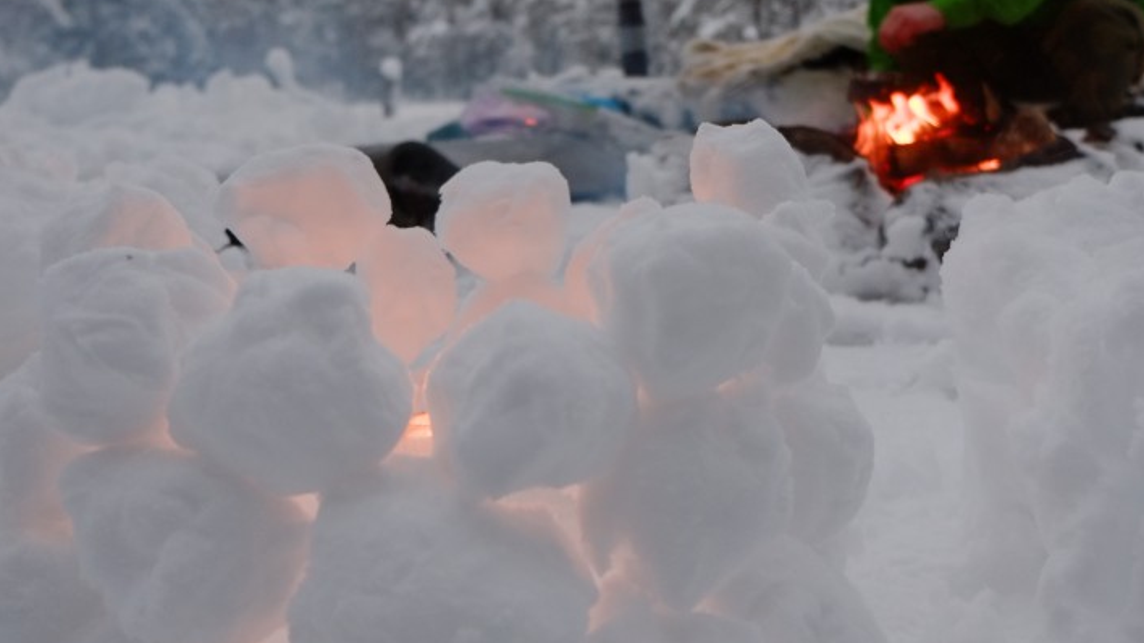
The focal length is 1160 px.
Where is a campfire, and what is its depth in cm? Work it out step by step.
Position in the image: (923, 136)
Edge pixels: (858, 126), (1026, 152)
Span in the image = √((1026 − 858)² + (152 − 126)²) = 170 px
Real span ≈ 43.3 cm
Depth = focal length × real span ÷ span in the image = 1160 × 43.3 ÷ 170 = 295.5 cm
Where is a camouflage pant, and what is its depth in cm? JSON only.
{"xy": [1047, 60], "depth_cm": 311.1}
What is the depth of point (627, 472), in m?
0.998
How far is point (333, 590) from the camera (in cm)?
93.1
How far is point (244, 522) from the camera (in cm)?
96.1
